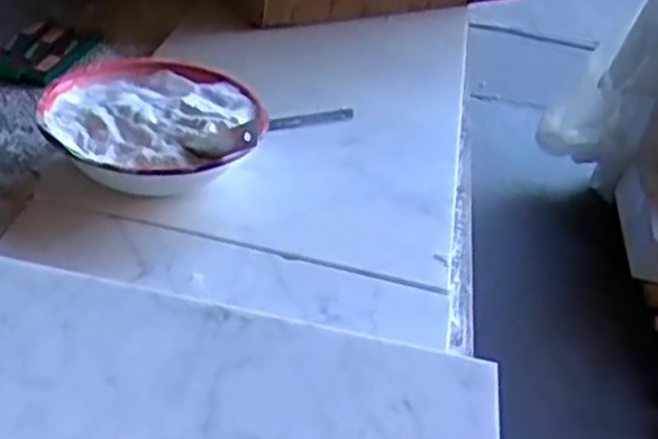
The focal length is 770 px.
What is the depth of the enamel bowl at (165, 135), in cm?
59.3
